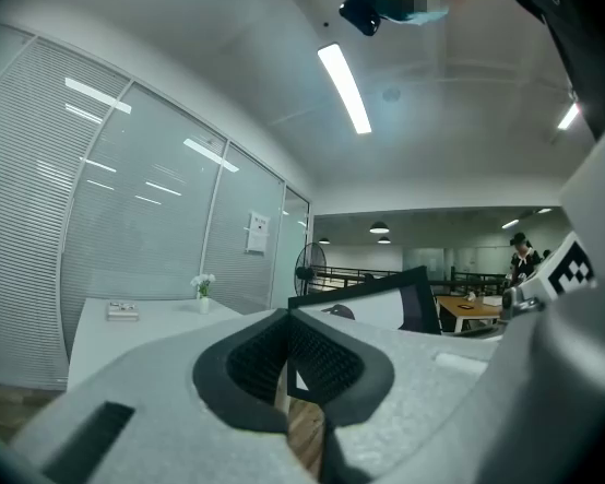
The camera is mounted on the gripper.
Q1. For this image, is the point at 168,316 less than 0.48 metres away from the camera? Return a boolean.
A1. False

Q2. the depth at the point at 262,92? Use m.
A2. 1.55

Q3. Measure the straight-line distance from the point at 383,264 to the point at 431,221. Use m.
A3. 2.75

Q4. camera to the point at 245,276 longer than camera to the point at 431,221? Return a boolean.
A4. False

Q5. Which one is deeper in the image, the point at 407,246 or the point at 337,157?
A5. point at 407,246

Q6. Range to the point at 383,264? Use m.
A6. 6.90

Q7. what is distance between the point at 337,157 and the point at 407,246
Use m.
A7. 5.73

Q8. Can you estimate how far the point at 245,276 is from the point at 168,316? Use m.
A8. 1.01

